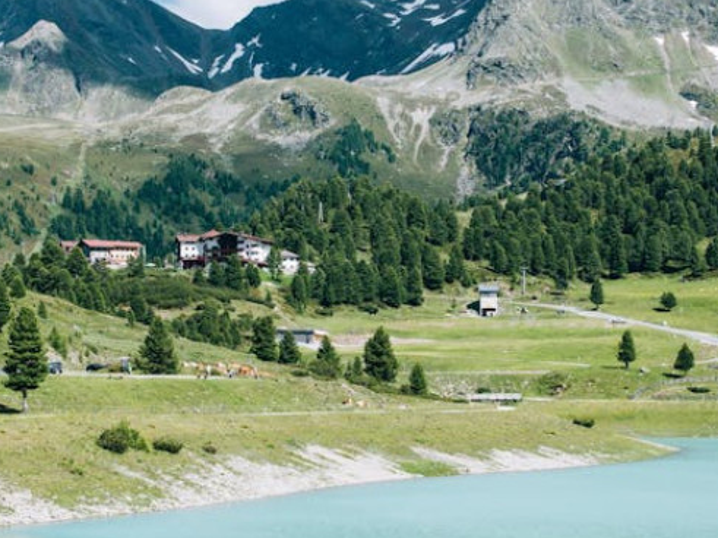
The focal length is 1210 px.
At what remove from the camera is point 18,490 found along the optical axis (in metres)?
70.2

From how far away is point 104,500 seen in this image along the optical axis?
73.2 metres

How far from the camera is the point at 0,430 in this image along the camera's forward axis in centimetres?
7822

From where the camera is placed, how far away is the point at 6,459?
73567 millimetres

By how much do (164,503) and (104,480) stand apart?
160 inches

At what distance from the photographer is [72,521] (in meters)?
69.0

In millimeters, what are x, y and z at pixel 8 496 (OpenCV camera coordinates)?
(-20242, 13102, 69152)

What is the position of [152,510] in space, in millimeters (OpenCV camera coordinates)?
(-12793, 14977, 74737)

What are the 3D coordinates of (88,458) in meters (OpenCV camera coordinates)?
(-17.72, 12.38, 78.71)

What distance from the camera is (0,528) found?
214 ft

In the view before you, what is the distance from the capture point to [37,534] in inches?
2493

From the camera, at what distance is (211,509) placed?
250ft

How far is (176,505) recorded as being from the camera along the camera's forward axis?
7686 cm
